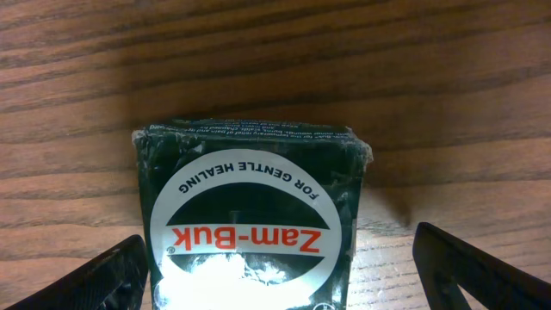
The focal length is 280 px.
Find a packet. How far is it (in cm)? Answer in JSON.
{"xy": [251, 182], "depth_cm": 7.7}
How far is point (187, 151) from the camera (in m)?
0.076
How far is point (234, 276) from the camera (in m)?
0.083
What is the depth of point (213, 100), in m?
0.095
